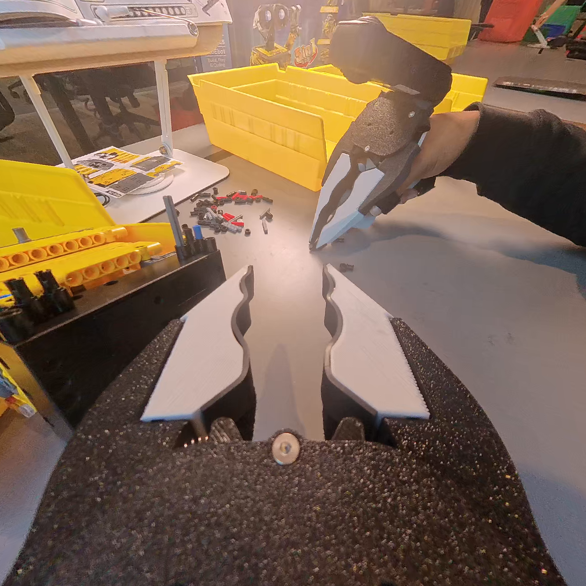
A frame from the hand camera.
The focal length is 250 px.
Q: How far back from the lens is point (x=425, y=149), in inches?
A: Point (x=425, y=149) sits about 9.6 inches away.
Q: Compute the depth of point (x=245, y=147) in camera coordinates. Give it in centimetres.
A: The depth is 42.4 centimetres.
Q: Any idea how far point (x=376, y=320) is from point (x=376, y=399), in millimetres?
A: It's about 34 millimetres.
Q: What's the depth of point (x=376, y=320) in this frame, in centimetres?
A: About 9.4 centimetres from the camera.
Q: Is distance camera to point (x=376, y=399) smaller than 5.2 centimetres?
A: No
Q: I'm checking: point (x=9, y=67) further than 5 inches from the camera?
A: Yes
